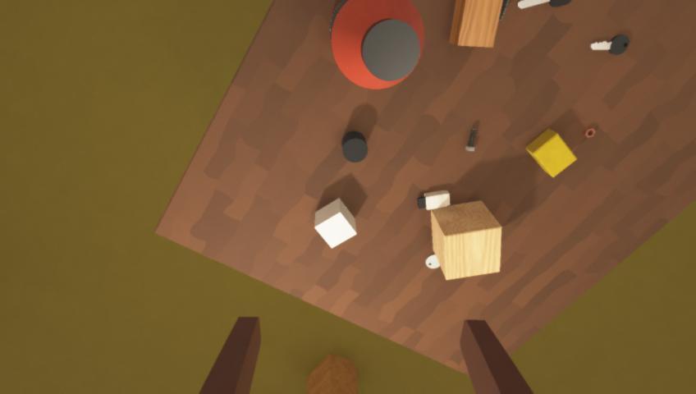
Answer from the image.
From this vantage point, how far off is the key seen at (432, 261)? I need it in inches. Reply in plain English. The key seen at (432, 261) lies at roughly 19.0 in from the camera.
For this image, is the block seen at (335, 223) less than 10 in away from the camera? no
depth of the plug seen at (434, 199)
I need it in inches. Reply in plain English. From the lens, the plug seen at (434, 199) is about 17.0 in away.
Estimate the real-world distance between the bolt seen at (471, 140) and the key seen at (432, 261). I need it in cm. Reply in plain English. Measured in 3D, the distance from the bolt seen at (471, 140) to the key seen at (432, 261) is 16.6 cm.
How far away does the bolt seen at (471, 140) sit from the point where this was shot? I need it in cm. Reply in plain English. The distance from the camera to the bolt seen at (471, 140) is 40.5 cm.
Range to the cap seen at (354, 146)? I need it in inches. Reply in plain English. Looking through the camera, the cap seen at (354, 146) is about 15.0 in away.
